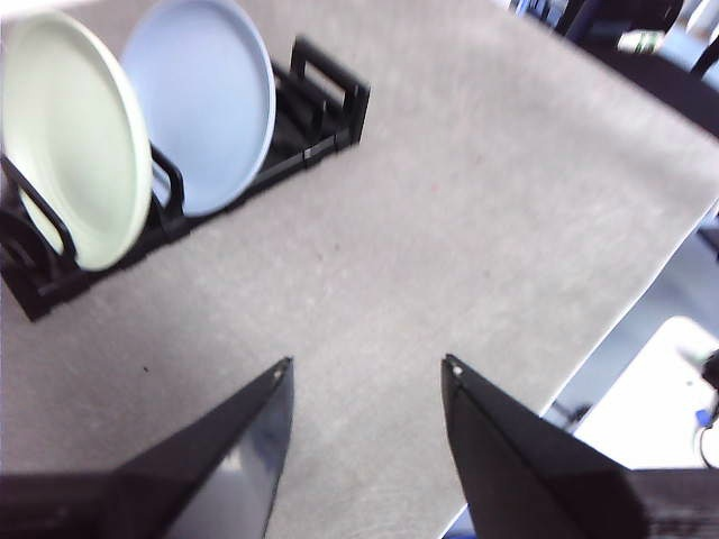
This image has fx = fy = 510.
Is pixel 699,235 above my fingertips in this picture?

yes

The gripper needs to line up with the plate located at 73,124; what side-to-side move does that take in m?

left by 0.249

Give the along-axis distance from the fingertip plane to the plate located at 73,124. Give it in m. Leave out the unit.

0.335

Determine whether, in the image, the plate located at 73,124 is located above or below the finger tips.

above

